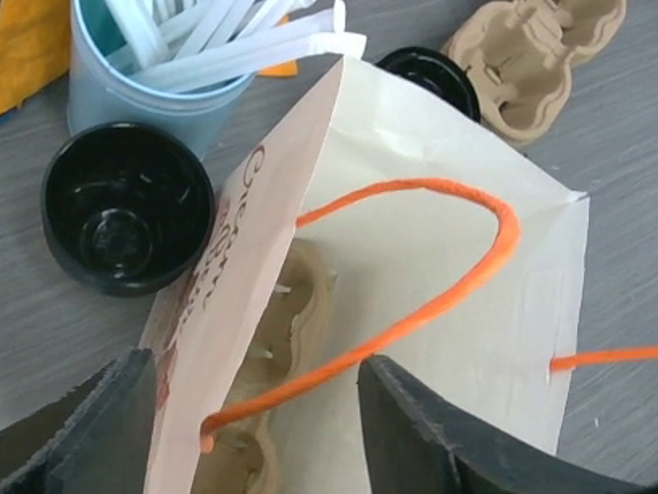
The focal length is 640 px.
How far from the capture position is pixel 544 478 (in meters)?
0.074

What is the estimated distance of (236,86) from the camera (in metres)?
0.333

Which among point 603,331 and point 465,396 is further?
point 603,331

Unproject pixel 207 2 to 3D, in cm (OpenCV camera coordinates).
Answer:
(-7.0, -13.9, 36.2)

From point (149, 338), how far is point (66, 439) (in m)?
0.342

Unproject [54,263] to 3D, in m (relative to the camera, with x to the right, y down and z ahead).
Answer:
(-0.189, 0.011, 0.419)

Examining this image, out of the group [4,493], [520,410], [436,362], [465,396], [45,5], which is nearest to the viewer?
[4,493]

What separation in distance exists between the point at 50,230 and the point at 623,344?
516mm

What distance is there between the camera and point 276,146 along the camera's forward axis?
0.873 feet

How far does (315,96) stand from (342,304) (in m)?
0.194

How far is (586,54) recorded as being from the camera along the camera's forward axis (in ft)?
1.856

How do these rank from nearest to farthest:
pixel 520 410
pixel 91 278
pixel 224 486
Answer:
pixel 520 410 → pixel 91 278 → pixel 224 486

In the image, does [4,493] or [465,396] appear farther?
[465,396]

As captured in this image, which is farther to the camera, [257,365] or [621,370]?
[621,370]

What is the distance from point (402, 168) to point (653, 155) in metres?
0.489

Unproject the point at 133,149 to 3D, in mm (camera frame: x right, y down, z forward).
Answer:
(-110, -55, 350)

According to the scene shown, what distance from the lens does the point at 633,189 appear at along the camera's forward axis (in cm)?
64.7

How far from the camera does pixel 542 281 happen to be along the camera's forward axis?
261 millimetres

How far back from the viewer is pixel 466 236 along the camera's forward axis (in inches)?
12.32

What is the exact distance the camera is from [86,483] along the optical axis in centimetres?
8.4

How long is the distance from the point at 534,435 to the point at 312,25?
209mm

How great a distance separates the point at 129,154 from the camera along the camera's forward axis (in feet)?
1.164

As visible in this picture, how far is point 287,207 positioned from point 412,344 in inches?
5.03
